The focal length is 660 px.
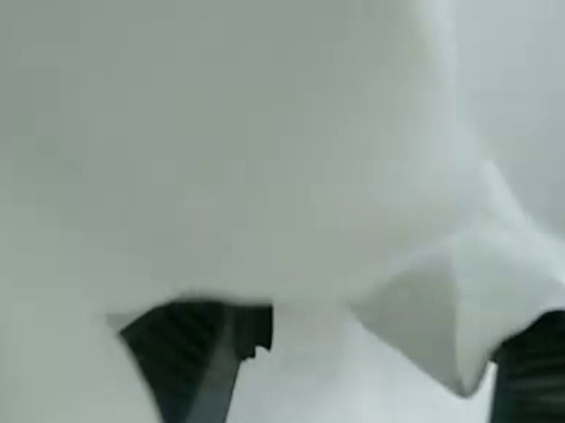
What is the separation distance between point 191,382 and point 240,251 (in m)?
0.046

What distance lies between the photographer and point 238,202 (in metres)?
0.144

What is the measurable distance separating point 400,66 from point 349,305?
5.5 cm

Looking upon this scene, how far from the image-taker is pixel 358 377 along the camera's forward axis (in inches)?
5.63

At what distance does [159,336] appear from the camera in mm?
109

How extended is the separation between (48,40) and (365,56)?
0.228 ft

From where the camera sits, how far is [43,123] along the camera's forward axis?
0.144m

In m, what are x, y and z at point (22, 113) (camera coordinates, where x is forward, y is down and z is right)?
(0.143, -0.021, -0.056)

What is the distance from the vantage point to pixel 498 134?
14.9 centimetres

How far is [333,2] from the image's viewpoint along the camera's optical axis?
0.147m

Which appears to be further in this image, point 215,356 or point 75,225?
point 75,225

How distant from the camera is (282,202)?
5.66 inches

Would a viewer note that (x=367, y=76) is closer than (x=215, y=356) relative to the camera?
No

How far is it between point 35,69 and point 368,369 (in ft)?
0.318

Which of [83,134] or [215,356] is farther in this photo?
[83,134]

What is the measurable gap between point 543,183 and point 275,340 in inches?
2.79

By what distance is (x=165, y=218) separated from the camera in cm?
14.4

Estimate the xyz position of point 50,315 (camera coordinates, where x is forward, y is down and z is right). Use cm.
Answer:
(14.1, 2.2, -4.8)

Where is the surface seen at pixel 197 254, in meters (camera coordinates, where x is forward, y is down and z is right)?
(0.143, 0.009, -0.018)

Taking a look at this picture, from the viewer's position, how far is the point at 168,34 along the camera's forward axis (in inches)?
5.72
